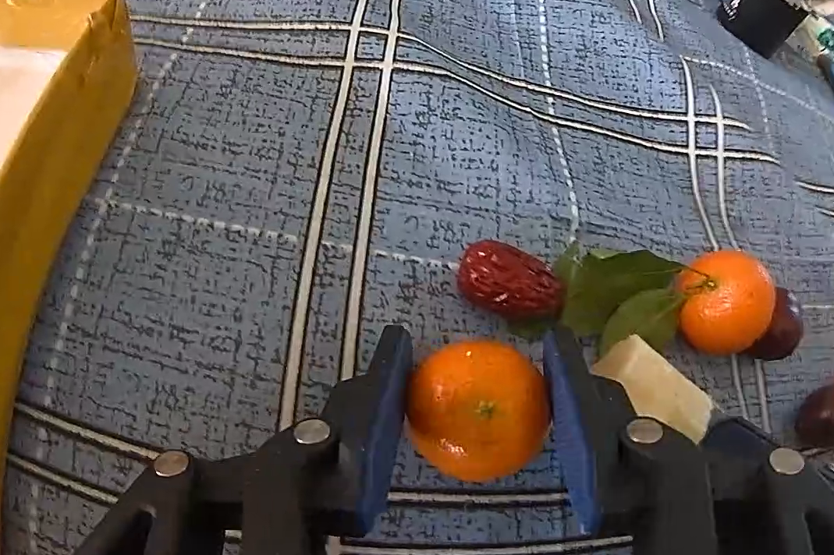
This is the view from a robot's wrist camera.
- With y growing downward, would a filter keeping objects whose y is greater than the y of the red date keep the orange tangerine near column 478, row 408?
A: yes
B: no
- A: yes
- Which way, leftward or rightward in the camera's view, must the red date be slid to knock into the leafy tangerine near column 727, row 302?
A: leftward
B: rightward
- B: rightward
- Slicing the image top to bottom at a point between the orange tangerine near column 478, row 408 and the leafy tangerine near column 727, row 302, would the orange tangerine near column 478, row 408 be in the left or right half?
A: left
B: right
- A: left
